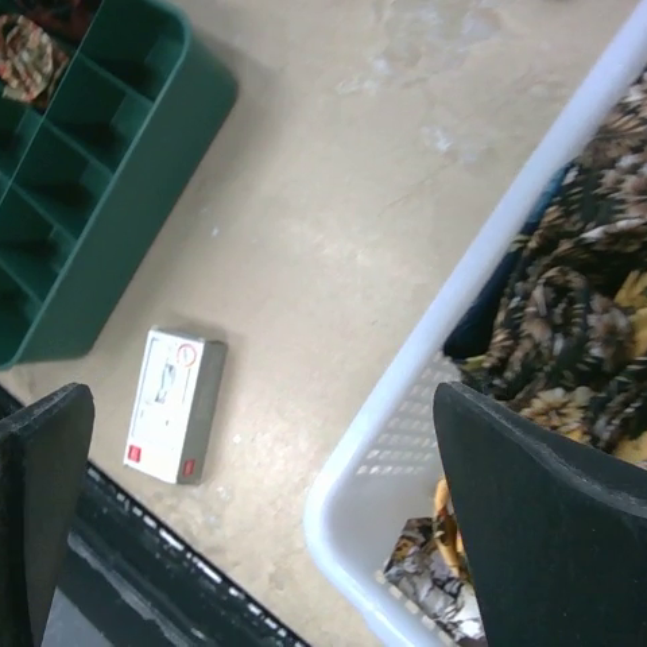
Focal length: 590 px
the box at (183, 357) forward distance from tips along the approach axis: 17.7 centimeters
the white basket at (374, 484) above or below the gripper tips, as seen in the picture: below
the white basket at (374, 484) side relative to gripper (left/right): right
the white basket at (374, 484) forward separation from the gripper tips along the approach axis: 5.4 centimeters
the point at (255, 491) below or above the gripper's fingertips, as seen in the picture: below
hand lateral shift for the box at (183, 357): 6.1 centimeters to the left
